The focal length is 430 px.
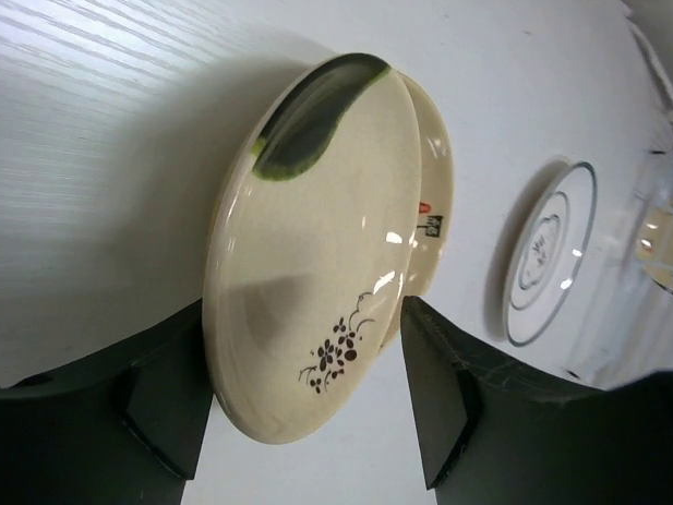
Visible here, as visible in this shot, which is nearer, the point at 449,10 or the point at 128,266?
the point at 128,266

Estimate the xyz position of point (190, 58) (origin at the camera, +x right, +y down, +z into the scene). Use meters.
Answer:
(-0.048, -0.063, 0.138)

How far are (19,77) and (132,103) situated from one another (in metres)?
0.029

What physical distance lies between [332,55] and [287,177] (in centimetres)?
8.2

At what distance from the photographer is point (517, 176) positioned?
1.097 ft

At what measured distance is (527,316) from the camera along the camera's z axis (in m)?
0.437

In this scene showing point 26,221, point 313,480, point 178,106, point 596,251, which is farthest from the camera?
point 596,251

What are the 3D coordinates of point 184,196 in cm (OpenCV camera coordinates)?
(-5.4, -2.0, 15.1)

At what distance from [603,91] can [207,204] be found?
418 mm

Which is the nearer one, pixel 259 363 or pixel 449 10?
pixel 259 363

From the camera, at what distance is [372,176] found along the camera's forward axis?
163 mm

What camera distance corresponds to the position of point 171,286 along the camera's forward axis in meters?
0.158

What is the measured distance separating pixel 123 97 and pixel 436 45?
16.1 centimetres

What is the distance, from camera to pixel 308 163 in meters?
0.130

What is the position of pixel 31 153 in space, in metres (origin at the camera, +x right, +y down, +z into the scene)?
(-0.085, -0.028, 0.116)

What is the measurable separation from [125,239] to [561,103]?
1.147 feet

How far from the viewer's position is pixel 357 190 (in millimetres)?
159

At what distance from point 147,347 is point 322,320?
0.077 meters

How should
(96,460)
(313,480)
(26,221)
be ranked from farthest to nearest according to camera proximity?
(313,480) → (26,221) → (96,460)

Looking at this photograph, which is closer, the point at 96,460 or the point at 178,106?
the point at 96,460

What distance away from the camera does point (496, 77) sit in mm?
271

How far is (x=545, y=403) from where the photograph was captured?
0.051 metres

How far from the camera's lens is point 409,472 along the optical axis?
0.371 meters
